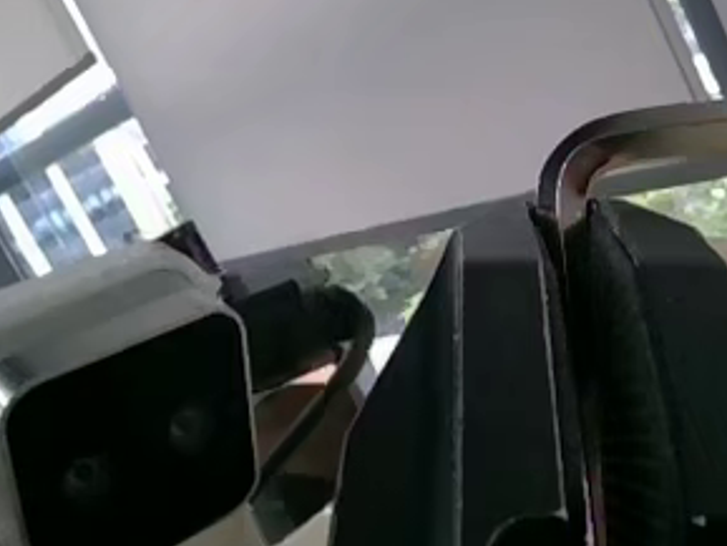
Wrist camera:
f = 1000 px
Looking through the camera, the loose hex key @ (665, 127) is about 96 mm away.
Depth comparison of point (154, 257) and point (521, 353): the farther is point (154, 257).
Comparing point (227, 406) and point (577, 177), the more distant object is point (227, 406).
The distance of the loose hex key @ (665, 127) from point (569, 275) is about 19 mm.
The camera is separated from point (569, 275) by 91 mm.
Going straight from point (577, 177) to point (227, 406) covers 99 mm.
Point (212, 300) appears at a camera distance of 171 mm.
